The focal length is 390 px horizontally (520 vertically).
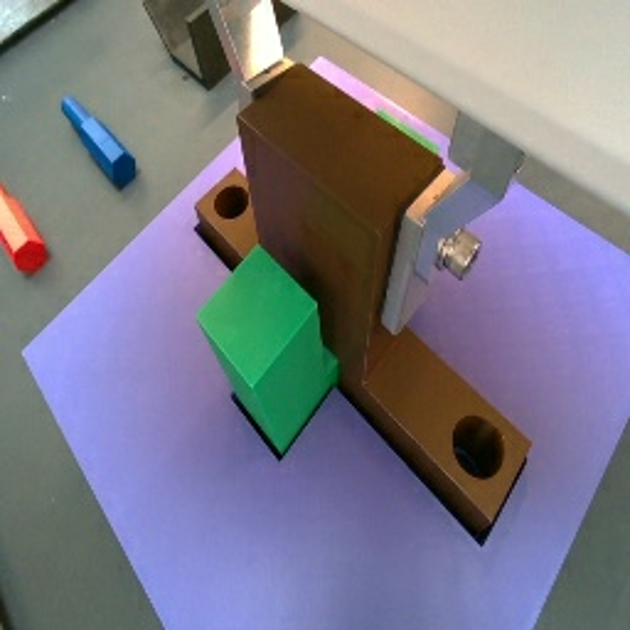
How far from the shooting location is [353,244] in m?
0.12

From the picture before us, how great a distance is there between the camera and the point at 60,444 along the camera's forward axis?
0.24 m

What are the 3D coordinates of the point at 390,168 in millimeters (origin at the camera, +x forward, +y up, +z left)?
(123, 36, -26)

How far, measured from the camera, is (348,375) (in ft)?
0.59

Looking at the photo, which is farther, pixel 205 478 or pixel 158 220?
pixel 158 220

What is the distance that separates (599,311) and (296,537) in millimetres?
155

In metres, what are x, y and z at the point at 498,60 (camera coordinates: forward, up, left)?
(0.060, 0.030, -0.030)

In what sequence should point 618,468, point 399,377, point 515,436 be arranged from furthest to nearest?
point 618,468 → point 399,377 → point 515,436

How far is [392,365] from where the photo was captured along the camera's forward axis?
0.588ft

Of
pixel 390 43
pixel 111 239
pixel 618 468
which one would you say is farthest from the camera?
pixel 111 239

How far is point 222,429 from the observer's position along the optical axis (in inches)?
6.78

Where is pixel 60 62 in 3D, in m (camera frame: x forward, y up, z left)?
(0.399, 0.200, 0.259)

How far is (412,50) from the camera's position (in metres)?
0.07

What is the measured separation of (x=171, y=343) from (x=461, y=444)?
0.15 metres

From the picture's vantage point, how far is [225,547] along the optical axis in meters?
0.15

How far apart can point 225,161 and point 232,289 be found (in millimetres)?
124

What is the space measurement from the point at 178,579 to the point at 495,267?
0.581 feet

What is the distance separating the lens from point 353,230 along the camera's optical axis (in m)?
0.12

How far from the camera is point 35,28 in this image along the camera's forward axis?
1.416 ft

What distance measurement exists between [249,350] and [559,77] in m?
0.10

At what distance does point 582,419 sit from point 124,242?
0.978 feet

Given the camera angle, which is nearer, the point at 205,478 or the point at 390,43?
the point at 390,43
